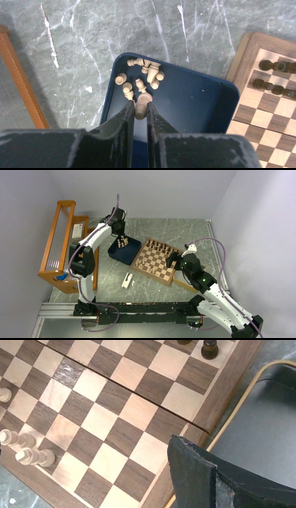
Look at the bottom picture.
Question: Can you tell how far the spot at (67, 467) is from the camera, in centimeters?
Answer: Somewhere near 30.8 cm.

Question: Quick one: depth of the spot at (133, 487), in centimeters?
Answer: Approximately 29.4 cm.

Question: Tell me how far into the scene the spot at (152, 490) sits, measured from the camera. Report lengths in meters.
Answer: The depth is 0.291 m.

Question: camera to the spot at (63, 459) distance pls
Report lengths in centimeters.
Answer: It's about 31.1 cm away.

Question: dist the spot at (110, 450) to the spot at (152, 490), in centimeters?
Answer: 5.6 cm

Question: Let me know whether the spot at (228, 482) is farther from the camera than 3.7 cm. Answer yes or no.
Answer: yes

